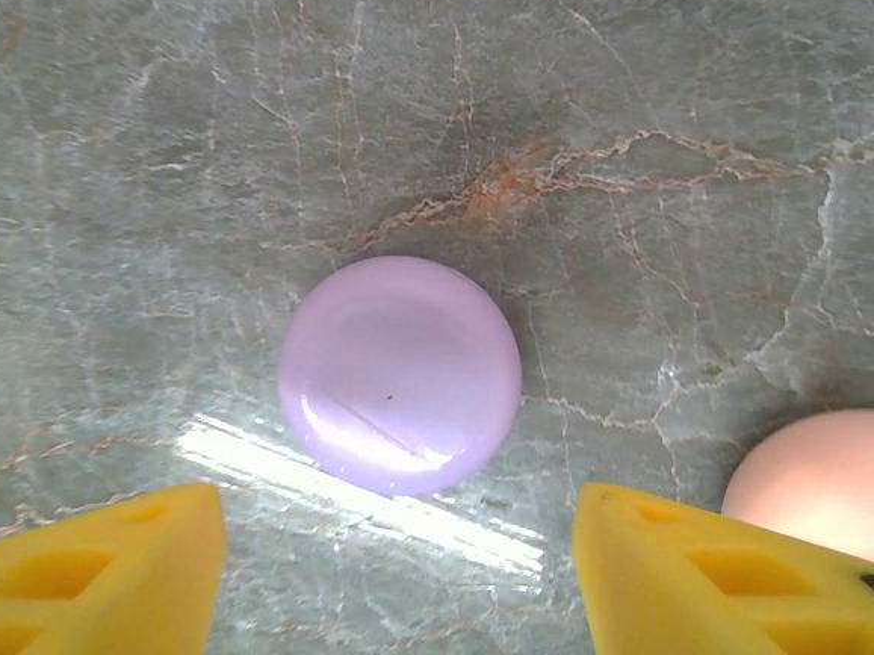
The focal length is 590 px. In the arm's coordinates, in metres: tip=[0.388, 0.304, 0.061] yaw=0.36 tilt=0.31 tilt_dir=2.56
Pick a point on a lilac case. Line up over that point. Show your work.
Lilac case: at (399, 375)
Going straight down, the gripper lands at: (418, 448)
Offset right in the picture: about -0.004 m
Offset up in the picture: about 0.014 m
Picture right, in the arm's axes = (cos(yaw), sin(yaw)) = (cos(0.36), sin(0.36)) = (0.936, 0.352)
Picture up, in the arm's axes = (-sin(yaw), cos(yaw)) = (-0.352, 0.936)
Move = offset right * picture right + offset up * picture up = -0.004 * (0.936, 0.352) + 0.014 * (-0.352, 0.936) = (-0.009, 0.012) m
Target = tip + move = (0.388, 0.304) + (-0.009, 0.012) = (0.379, 0.316) m
Length of the move = sqrt((-0.009)^2 + 0.012^2) = 0.015 m
Lined up before moving (within 0.02 m)? 0.015 < 0.02, so yes
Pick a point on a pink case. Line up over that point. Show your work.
Pink case: at (811, 486)
Going straight down, the gripper lands at: (418, 448)
Offset right in the picture: about 0.070 m
Offset up in the picture: about -0.003 m
Picture right, in the arm's axes = (cos(yaw), sin(yaw)) = (cos(0.36), sin(0.36)) = (0.936, 0.352)
Picture up, in the arm's axes = (-sin(yaw), cos(yaw)) = (-0.352, 0.936)
Move = offset right * picture right + offset up * picture up = 0.070 * (0.936, 0.352) + (-0.003) * (-0.352, 0.936) = (0.067, 0.022) m
Target = tip + move = (0.388, 0.304) + (0.067, 0.022) = (0.455, 0.326) m
Length of the move = sqrt(0.067^2 + 0.022^2) = 0.071 m
Lined up before moving (within 0.02 m)? 0.071 >= 0.02, so no
